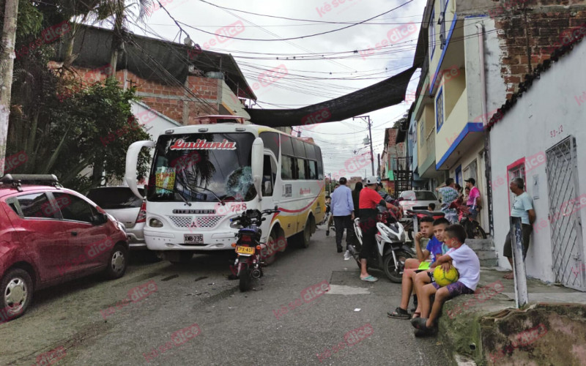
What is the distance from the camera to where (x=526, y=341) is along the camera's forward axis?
3.11 meters

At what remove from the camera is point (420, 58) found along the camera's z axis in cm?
2083

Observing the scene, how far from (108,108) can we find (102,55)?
469 inches

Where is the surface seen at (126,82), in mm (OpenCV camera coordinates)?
(-8292, -5011, 21047)

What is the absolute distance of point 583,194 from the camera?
195 inches

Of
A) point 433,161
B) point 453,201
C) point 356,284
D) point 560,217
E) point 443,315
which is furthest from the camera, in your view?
point 433,161

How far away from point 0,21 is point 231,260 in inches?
259

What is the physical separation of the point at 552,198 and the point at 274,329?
4.21 m

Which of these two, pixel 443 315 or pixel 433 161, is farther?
pixel 433 161

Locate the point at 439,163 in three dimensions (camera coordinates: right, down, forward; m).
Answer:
(5.47, -0.72, 15.75)

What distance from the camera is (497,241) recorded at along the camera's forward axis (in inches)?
336

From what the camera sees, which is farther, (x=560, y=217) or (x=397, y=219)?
(x=397, y=219)

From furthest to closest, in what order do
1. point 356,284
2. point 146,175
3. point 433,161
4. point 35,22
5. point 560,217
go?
point 433,161
point 146,175
point 35,22
point 356,284
point 560,217

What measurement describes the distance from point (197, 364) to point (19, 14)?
26.9 feet

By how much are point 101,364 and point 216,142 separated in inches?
196

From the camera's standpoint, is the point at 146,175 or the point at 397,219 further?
the point at 146,175

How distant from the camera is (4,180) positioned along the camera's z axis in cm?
562

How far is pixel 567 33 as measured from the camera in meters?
10.3

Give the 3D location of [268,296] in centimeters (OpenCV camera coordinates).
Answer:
(-36, 167, 618)

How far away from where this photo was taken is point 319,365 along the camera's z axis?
12.1 ft

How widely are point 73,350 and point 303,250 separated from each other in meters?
7.45

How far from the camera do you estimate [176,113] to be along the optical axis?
73.8ft

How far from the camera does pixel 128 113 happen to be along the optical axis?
445 inches
